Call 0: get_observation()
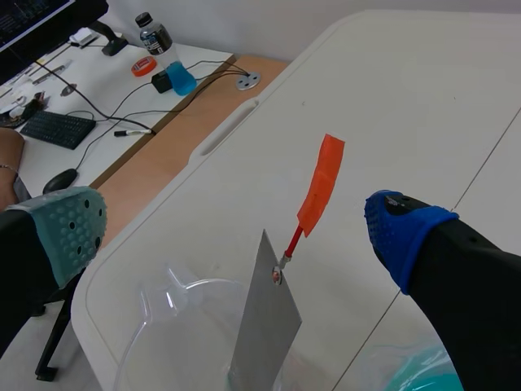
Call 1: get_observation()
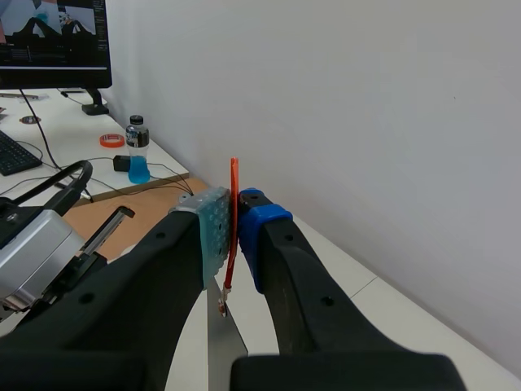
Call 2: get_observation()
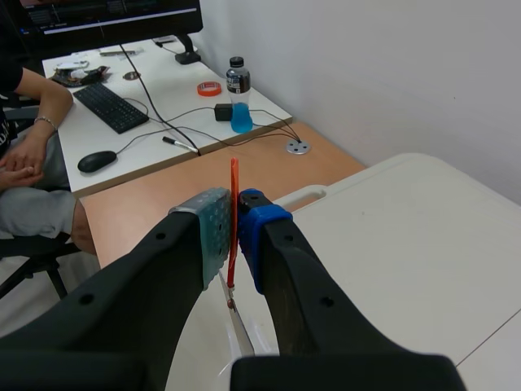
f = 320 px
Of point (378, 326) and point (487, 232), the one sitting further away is point (487, 232).
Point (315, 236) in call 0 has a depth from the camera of 27.9 cm.
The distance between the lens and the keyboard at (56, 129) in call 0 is 104.1 cm.
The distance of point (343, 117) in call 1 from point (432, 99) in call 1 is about 17.7 cm.
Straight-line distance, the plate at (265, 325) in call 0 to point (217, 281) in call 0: 15.0 cm.
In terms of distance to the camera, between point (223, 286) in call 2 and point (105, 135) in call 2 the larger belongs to point (105, 135) in call 2.
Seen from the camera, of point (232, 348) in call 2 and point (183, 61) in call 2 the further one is point (183, 61) in call 2.
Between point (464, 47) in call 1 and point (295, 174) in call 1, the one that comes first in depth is point (464, 47) in call 1.
